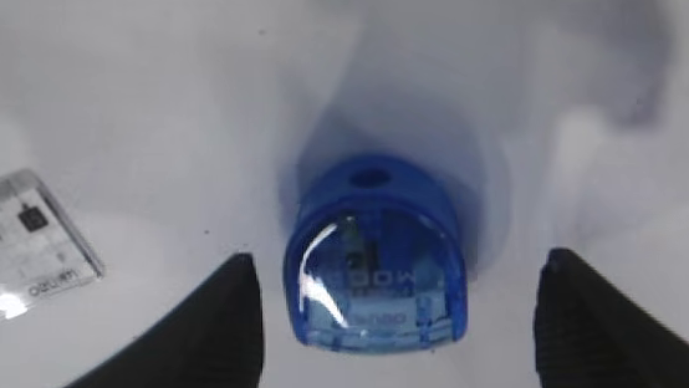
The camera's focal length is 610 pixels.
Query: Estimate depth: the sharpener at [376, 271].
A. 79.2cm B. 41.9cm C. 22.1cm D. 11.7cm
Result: D
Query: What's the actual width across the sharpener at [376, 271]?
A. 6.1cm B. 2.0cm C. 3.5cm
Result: C
